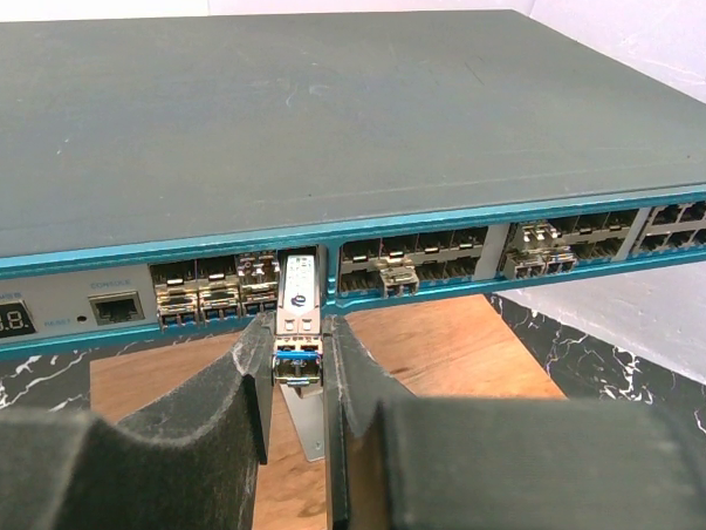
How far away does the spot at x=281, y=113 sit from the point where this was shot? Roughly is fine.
0.24 meters
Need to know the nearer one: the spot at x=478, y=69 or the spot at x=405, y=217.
The spot at x=405, y=217
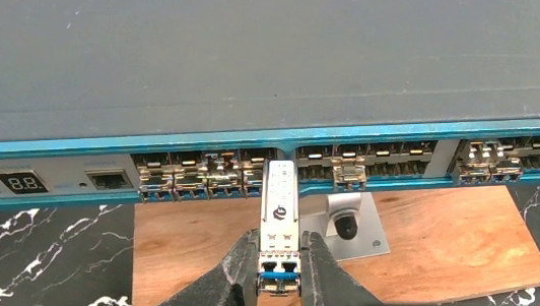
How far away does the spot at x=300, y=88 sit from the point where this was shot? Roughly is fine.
0.18 meters
